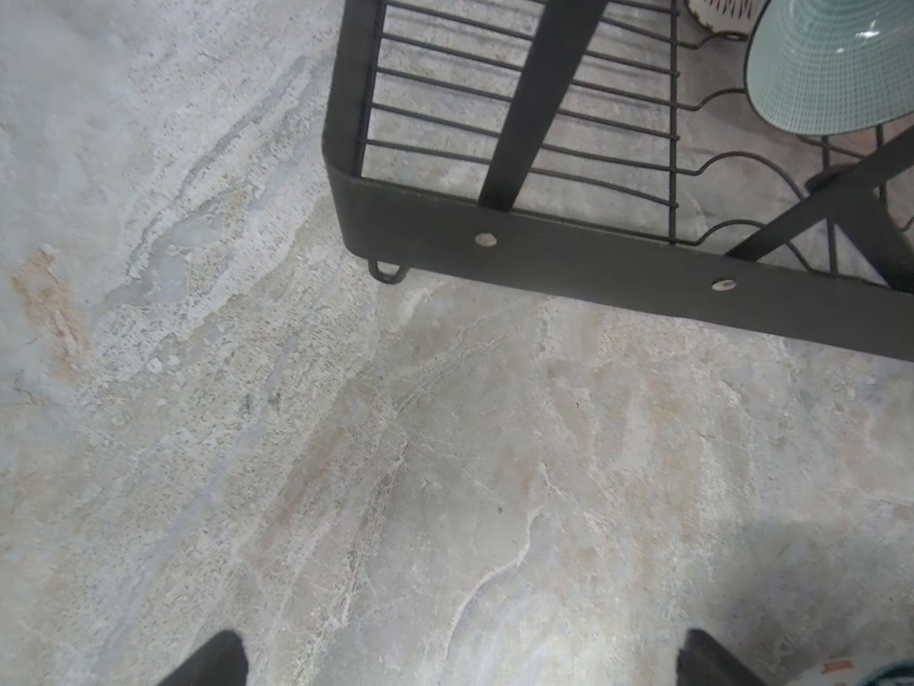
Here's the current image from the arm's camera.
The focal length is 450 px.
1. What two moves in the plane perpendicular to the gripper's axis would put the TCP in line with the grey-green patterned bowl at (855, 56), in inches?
Right 7.5 inches / up 5.0 inches.
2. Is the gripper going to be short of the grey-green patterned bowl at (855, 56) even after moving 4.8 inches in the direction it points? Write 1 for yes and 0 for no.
1
